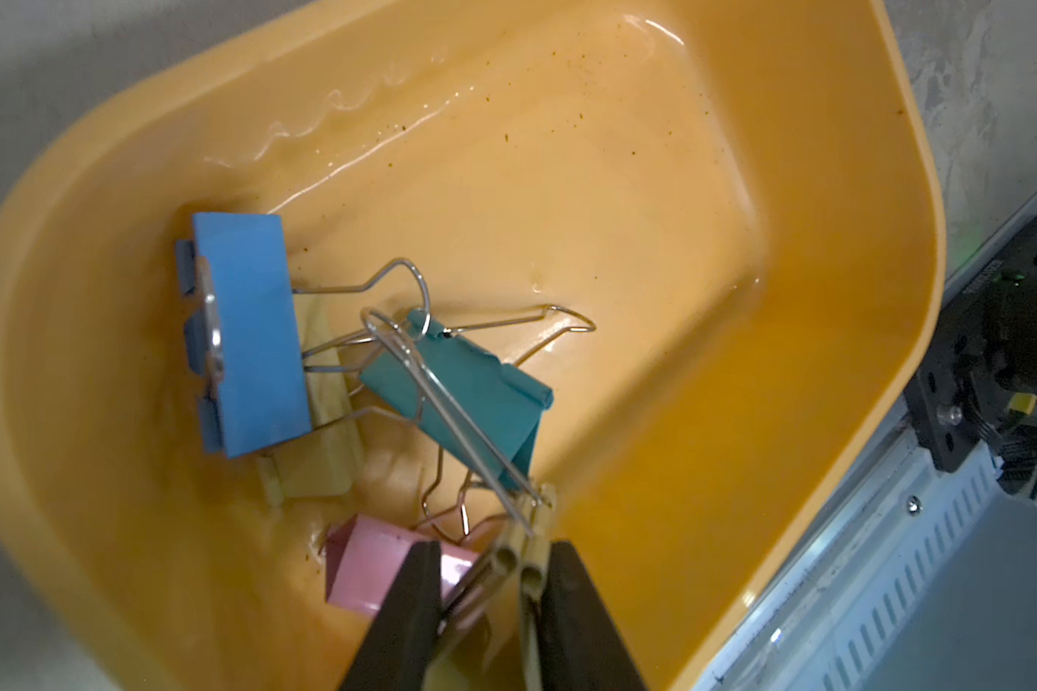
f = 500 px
the blue clip at <240, 329> camera distance: 4.4 in
grip width for the blue clip at <240, 329>: 1.0 in
